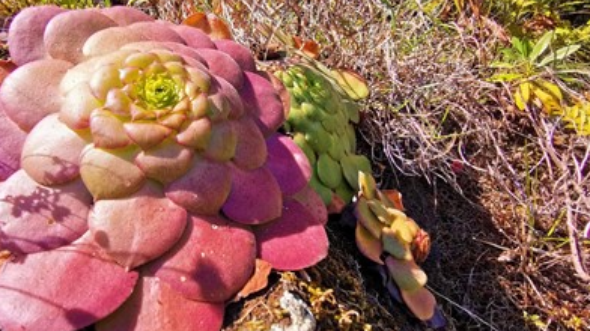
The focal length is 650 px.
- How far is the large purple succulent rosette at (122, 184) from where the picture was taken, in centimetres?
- Looks like 33.4 cm.
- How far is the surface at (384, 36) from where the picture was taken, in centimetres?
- Looks like 57.8 cm.
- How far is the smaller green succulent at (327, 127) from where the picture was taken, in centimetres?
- Looks like 46.6 cm.
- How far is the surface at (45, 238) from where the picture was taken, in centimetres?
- Looks like 32.5 cm.
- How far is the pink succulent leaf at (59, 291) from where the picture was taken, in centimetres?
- Looks like 31.1 cm.
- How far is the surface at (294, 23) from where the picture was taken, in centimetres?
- Looks like 59.8 cm.
